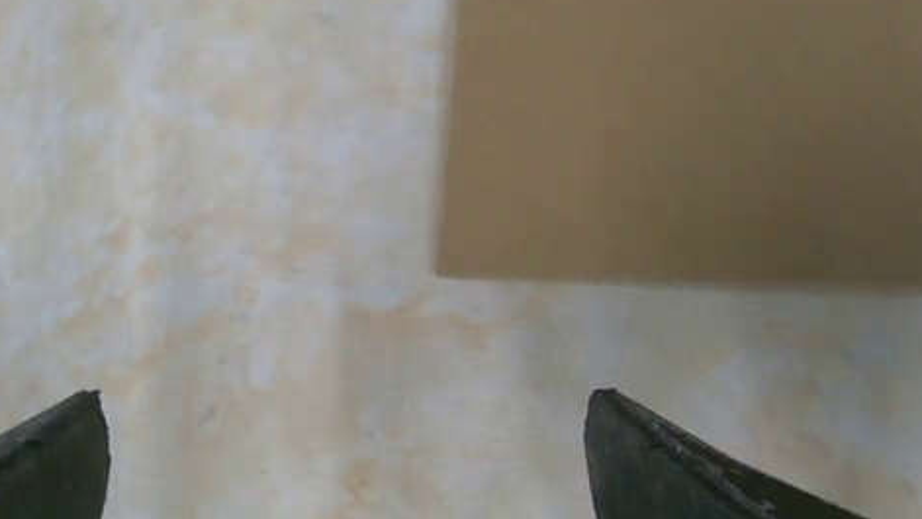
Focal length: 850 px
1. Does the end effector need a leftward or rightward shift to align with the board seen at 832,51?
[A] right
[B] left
A
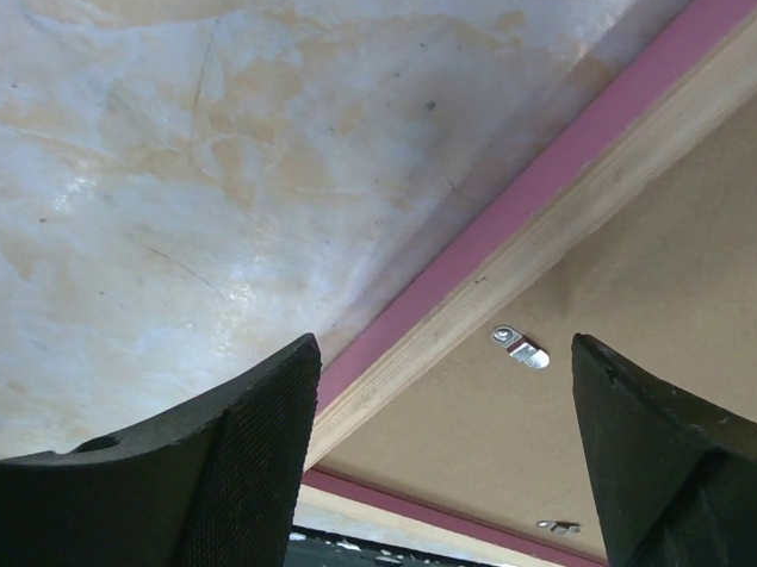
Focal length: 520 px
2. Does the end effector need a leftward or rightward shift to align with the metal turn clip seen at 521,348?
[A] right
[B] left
A
